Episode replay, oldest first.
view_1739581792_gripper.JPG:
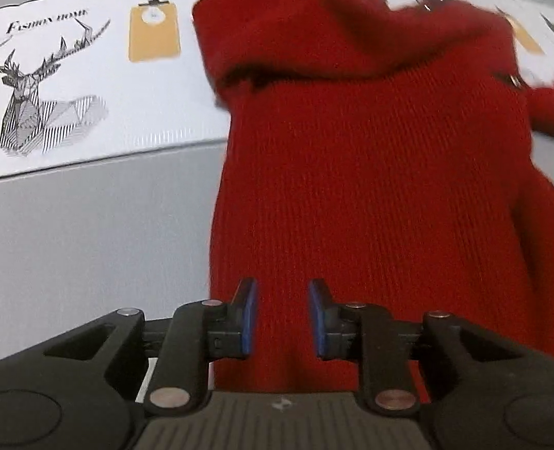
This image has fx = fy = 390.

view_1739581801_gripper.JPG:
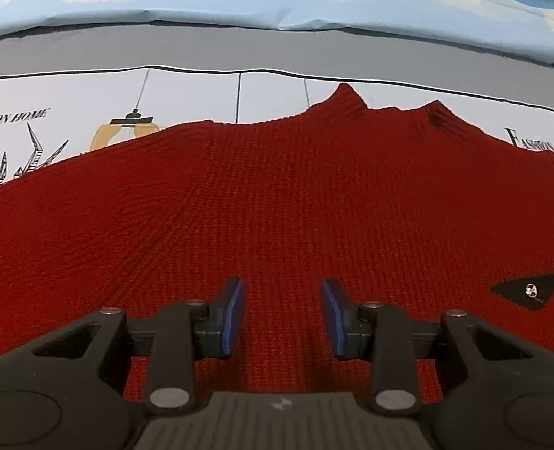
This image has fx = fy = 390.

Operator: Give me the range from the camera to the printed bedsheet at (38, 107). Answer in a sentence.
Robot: That's 0.329 m.
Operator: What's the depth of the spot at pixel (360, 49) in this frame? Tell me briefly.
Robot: 0.432 m or so.
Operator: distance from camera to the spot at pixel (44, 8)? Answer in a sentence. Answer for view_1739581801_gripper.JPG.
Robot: I'd say 0.399 m.
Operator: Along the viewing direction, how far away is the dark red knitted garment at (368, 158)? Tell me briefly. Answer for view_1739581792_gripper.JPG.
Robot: Roughly 0.327 m.
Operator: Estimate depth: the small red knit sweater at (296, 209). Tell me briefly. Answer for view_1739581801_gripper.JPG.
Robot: Roughly 0.294 m.
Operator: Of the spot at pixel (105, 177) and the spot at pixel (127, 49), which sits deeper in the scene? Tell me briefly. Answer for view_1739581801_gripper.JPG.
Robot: The spot at pixel (127, 49), I'd say.
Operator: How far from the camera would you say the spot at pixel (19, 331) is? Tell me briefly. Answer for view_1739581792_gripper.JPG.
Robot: 0.247 m from the camera.
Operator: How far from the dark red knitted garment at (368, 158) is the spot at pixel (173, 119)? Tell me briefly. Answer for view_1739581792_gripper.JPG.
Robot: Best guess: 0.188 m.
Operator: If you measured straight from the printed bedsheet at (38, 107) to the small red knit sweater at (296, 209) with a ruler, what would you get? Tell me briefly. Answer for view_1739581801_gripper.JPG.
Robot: Looks like 0.285 m.
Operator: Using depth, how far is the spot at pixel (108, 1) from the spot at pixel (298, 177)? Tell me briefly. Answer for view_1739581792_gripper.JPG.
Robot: Looks like 0.381 m.
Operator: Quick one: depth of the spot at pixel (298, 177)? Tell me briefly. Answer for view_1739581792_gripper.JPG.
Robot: Roughly 0.315 m.
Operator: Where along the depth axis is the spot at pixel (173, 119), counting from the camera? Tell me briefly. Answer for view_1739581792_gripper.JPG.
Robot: About 0.352 m.
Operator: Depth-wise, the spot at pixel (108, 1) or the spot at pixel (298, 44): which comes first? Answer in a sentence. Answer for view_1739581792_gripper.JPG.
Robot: Pretty sure it's the spot at pixel (298, 44).
